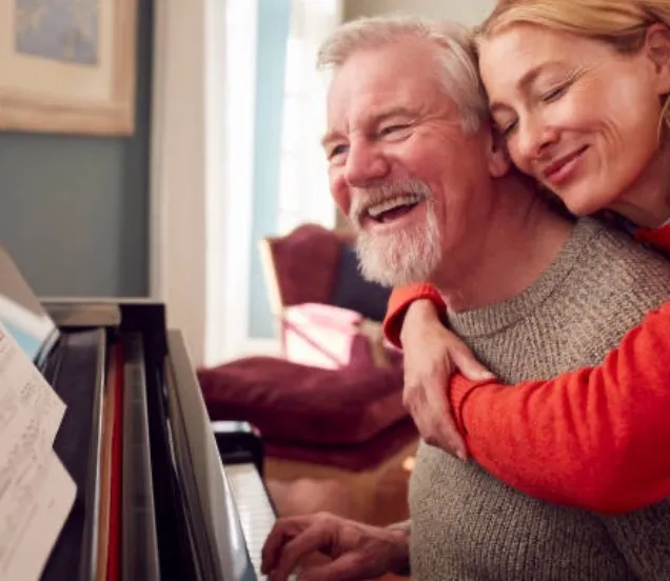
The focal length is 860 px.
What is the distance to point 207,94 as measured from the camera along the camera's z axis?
349cm

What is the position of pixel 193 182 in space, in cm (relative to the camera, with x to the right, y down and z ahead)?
(-57, -43, 347)

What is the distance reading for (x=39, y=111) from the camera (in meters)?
2.90

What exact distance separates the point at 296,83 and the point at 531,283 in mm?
3458

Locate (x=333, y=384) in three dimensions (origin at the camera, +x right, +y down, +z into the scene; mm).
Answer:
(-5, 293, 2688)

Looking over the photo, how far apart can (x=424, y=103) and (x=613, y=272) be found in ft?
1.02

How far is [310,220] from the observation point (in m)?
4.46

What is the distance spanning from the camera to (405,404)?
109 centimetres

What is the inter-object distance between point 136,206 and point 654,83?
2.77 metres

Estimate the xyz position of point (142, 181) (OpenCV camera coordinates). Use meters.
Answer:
(-0.77, -0.43, 3.44)

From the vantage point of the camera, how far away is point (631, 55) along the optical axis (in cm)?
91

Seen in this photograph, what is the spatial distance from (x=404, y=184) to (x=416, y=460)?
0.41 m

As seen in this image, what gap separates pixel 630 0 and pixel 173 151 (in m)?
2.67

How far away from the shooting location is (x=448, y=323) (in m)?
1.18

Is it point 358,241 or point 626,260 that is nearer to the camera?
point 626,260

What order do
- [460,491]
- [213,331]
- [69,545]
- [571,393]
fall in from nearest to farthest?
[69,545]
[571,393]
[460,491]
[213,331]

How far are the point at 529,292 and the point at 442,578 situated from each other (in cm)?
37

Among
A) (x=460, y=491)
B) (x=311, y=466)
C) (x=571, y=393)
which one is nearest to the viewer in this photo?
(x=571, y=393)

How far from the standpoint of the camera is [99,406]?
1008 millimetres

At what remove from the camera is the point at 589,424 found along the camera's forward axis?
0.80 m

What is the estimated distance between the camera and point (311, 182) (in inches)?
174

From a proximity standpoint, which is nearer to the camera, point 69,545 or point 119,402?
point 69,545

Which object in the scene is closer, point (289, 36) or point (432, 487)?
point (432, 487)
